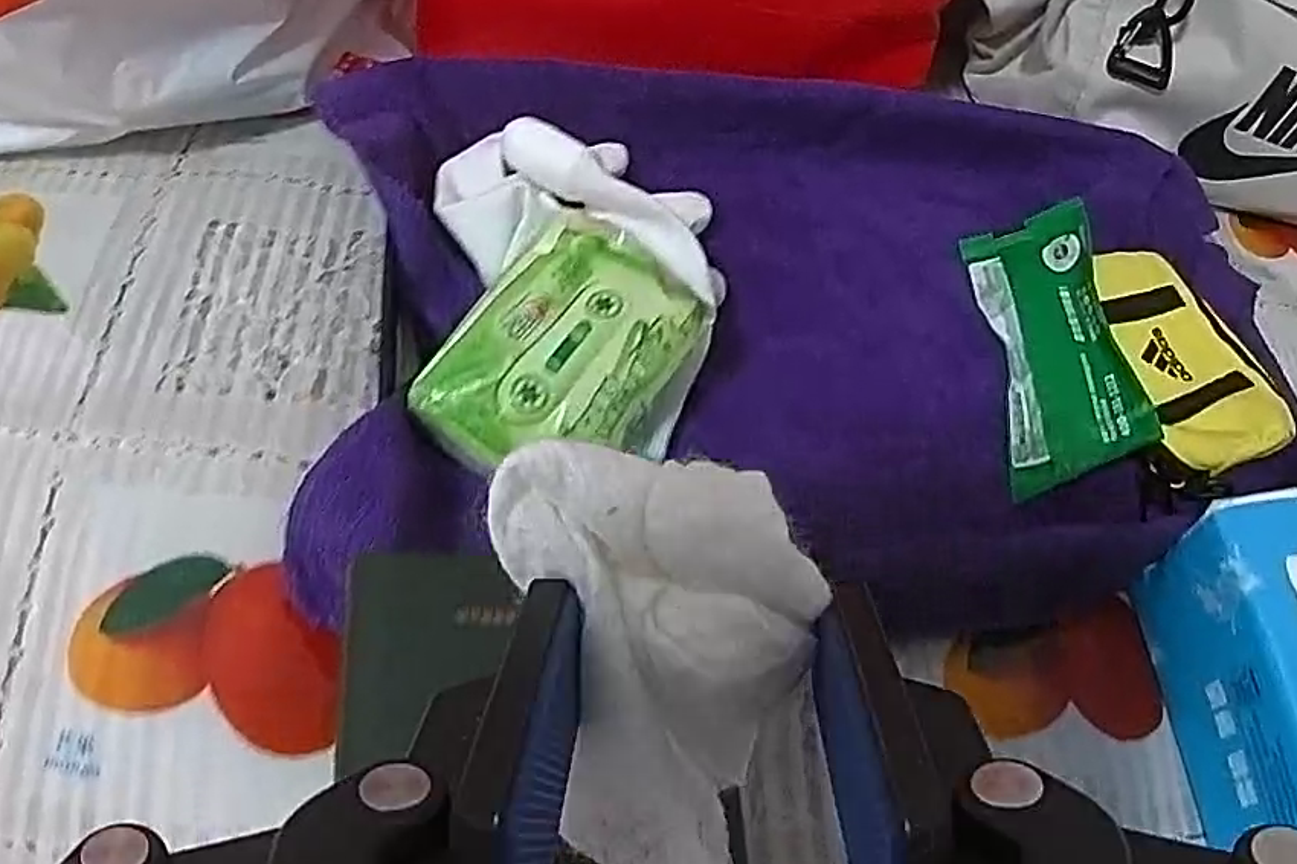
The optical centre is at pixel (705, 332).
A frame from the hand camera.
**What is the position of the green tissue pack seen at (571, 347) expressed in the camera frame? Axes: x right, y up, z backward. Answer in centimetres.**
(-3.2, 0.6, -24.2)

